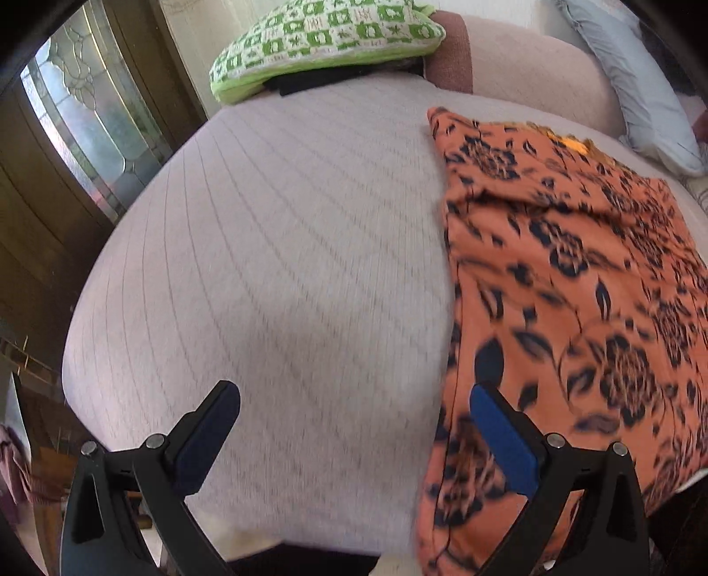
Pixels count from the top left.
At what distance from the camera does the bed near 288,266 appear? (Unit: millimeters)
Looks like 205 mm.
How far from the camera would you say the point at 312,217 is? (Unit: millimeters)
It's about 231 mm away.
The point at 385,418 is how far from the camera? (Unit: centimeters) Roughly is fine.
I'd estimate 14 cm.
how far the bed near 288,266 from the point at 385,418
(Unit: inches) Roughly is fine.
About 5 in.
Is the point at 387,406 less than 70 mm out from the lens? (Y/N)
N
